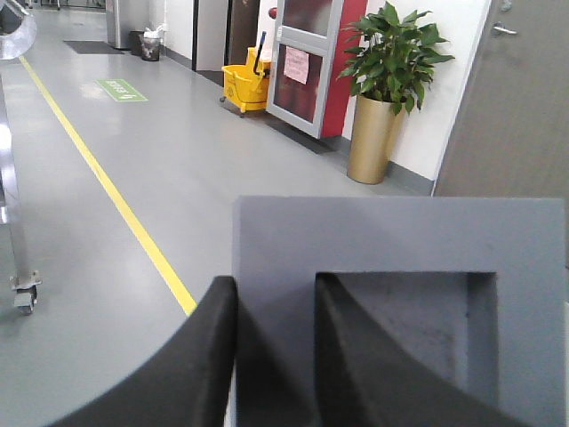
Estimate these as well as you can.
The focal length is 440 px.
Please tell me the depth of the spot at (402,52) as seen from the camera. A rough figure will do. about 244 centimeters
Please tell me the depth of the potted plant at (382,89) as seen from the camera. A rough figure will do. about 258 centimeters
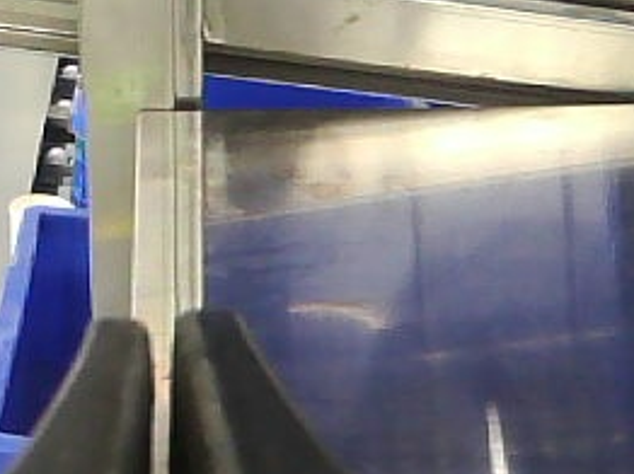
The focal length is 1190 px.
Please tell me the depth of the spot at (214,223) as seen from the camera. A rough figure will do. about 52 centimeters
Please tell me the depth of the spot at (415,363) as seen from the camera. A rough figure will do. about 43 centimeters
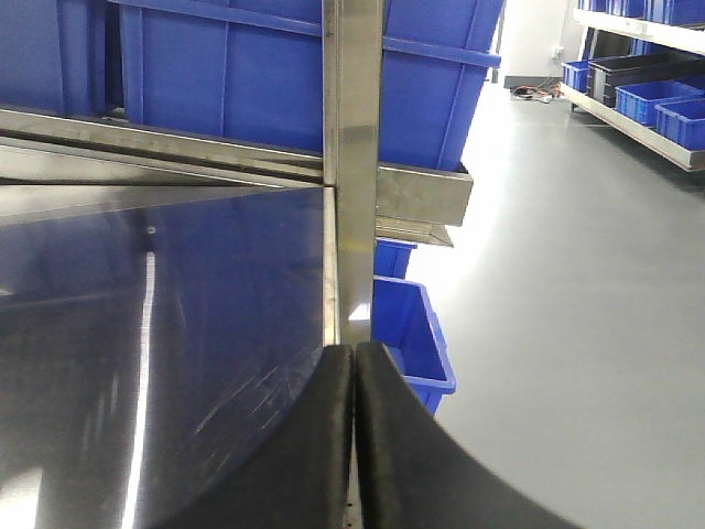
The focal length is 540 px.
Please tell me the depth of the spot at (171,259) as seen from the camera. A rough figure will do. about 48 centimeters
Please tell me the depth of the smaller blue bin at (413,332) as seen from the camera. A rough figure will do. about 124 centimeters
